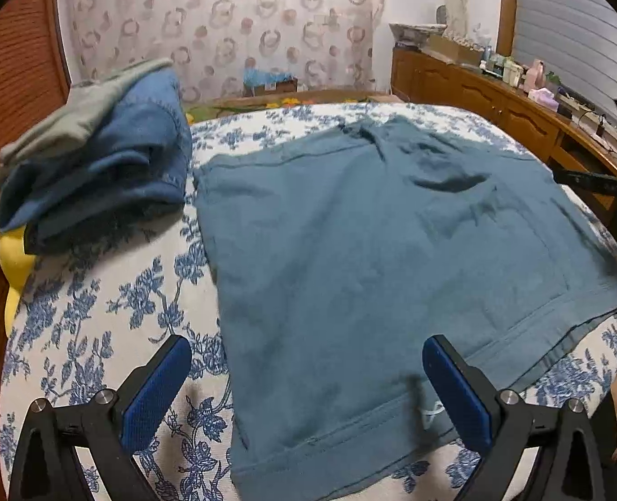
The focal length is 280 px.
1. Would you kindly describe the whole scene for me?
A blue-grey piece of clothing lies spread over a white bedspread with blue flowers, and folded clothes, including blue denim, are stacked on the left. Behind the bed hangs a pale curtain with a pattern of rings and dots, and a wooden cabinet with assorted items on top stands at the right. Two dark gripper fingers with blue pads reach in from the bottom of the view.
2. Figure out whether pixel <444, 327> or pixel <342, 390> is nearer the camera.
pixel <342, 390>
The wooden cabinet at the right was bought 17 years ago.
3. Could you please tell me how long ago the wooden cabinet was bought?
17 years ago
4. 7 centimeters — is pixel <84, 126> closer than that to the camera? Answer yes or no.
no
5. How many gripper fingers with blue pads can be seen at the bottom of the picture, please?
Two
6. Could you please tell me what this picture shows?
A blue-grey garment is spread out on a bed with a blue and white floral cover, with the gripper's two fingers in the foreground and a pile of folded clothes to the left.
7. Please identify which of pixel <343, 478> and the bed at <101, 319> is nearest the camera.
pixel <343, 478>
